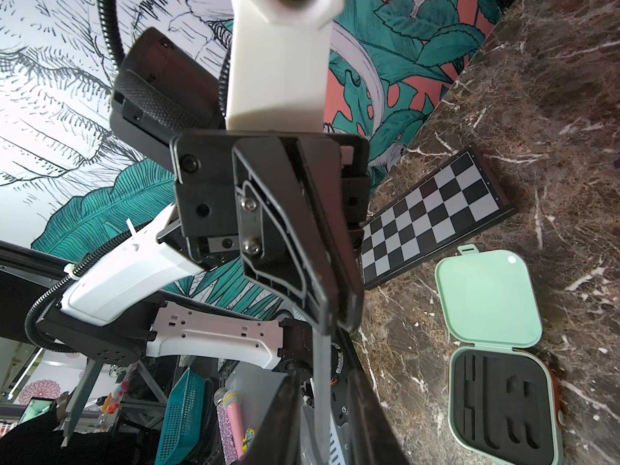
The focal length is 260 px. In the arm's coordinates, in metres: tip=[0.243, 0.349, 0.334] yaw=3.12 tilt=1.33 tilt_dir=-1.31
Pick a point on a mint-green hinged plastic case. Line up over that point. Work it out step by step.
Mint-green hinged plastic case: at (504, 412)
Where the gripper would land: (570, 458)
Error right in the image ≈ -0.039 m
Error up in the image ≈ 0.040 m
Image right, in the arm's axes = (cos(yaw), sin(yaw)) = (cos(3.12), sin(3.12)) = (-1.000, 0.022)
Image up, in the arm's axes = (-sin(yaw), cos(yaw)) = (-0.022, -1.000)
Move = error right × image right + error up × image up = -0.039 × (-1.000, 0.022) + 0.040 × (-0.022, -1.000) = (0.038, -0.041) m
Target = tip + move = (0.243, 0.349) + (0.038, -0.041) = (0.281, 0.308) m
Length of the move = √(0.038² + (-0.041)²) = 0.056 m
Lined up already (within 0.02 m)? 0.056 ≥ 0.02, so no
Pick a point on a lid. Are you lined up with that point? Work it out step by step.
Lid: at (485, 291)
Where the gripper would land: (570, 458)
Error right in the image ≈ 0.005 m (measured parallel to the ground, though from here the point appears left of the landing spot)
Error up in the image ≈ 0.144 m
Image right, in the arm's axes = (cos(yaw), sin(yaw)) = (cos(3.12), sin(3.12)) = (-1.000, 0.022)
Image up, in the arm's axes = (-sin(yaw), cos(yaw)) = (-0.022, -1.000)
Move = error right × image right + error up × image up = 0.005 × (-1.000, 0.022) + 0.144 × (-0.022, -1.000) = (-0.008, -0.144) m
Target = tip + move = (0.243, 0.349) + (-0.008, -0.144) = (0.235, 0.205) m
Length of the move = √((-0.008)² + (-0.144)²) = 0.144 m
Lined up (within 0.02 m)? 0.144 ≥ 0.02, so no
